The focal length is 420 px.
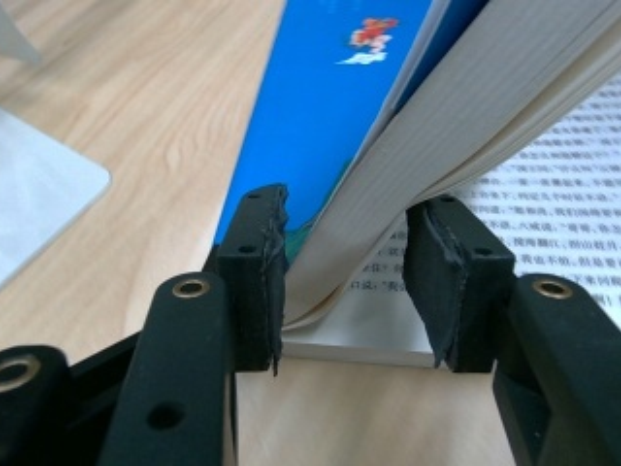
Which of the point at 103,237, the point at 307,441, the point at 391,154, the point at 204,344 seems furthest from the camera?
the point at 103,237

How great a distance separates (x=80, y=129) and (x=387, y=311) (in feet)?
0.64

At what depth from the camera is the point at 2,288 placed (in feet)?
0.58

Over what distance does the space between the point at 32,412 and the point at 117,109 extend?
8.43 inches

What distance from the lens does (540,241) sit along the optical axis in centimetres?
15.1

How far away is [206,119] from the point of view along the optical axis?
21.8 cm

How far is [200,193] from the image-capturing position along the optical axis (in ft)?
0.63

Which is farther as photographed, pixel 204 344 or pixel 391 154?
pixel 391 154

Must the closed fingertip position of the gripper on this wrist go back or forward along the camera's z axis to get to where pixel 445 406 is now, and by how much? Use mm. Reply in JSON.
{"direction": "forward", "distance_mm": 20}

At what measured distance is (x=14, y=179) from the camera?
0.691ft

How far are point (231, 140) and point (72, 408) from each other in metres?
0.16

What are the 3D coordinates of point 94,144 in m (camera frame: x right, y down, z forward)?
(-0.111, -0.046, 0.219)

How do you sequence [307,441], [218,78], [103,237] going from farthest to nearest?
[218,78], [103,237], [307,441]

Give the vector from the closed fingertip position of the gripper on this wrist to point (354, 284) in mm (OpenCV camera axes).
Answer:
(2, 15, 26)

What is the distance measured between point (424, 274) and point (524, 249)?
0.08m

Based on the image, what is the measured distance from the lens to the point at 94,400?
2.57 inches

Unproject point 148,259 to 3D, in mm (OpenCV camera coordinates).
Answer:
(-67, 11, 175)

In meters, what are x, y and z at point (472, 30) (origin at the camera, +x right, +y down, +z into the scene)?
(0.026, -0.033, 0.067)

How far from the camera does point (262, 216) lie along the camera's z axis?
94 millimetres

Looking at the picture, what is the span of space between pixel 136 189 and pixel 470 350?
0.548 ft

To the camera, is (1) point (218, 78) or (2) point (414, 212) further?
(1) point (218, 78)

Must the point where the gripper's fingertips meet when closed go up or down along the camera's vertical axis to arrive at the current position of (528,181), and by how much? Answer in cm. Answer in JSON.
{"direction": "up", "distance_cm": 2.3}

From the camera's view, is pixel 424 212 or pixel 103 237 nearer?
pixel 424 212

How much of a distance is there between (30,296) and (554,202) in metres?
0.21

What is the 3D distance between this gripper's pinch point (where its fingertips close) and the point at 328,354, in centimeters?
4.8

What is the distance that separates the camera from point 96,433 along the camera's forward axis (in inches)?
2.44

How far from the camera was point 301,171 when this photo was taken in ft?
0.49
